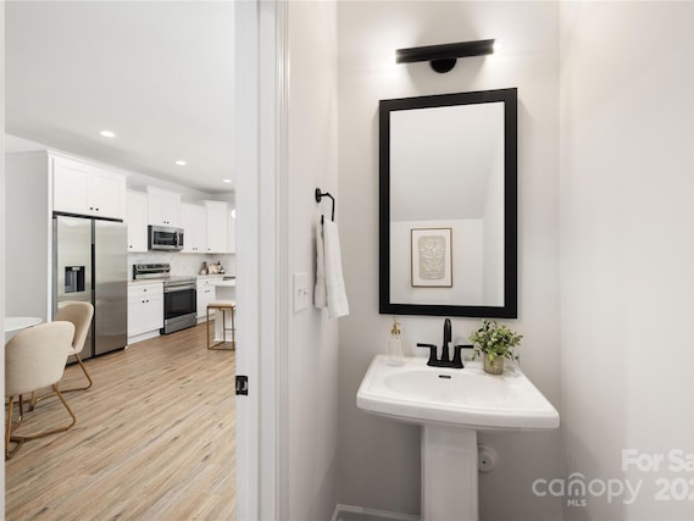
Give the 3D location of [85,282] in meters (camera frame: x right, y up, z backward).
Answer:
(-3.12, -0.26, -4.41)

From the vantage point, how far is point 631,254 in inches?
40.7

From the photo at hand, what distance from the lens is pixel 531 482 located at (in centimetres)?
154

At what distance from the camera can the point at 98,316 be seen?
4548mm

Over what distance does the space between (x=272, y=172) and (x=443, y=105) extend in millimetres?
988

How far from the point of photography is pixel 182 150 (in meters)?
4.58

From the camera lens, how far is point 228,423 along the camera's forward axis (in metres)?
2.79

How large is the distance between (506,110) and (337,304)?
1114 mm

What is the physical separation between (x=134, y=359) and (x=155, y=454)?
2.54 metres

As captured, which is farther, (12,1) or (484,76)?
(12,1)

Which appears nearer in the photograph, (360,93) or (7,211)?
(360,93)

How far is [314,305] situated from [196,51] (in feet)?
6.76

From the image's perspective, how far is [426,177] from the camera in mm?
1638

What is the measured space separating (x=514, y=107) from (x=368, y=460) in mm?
1716

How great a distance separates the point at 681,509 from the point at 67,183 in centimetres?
544

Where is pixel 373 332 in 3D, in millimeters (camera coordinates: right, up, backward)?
(129, -339, -1693)

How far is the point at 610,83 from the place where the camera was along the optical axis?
115cm

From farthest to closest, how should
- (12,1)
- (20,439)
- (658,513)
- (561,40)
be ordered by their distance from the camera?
(20,439) → (12,1) → (561,40) → (658,513)

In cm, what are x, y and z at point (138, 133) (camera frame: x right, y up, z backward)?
(-224, 137, -395)

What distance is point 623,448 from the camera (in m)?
1.07

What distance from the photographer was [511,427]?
1.08 metres

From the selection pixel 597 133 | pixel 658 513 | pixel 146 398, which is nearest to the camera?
pixel 658 513

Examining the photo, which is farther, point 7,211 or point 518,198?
point 7,211
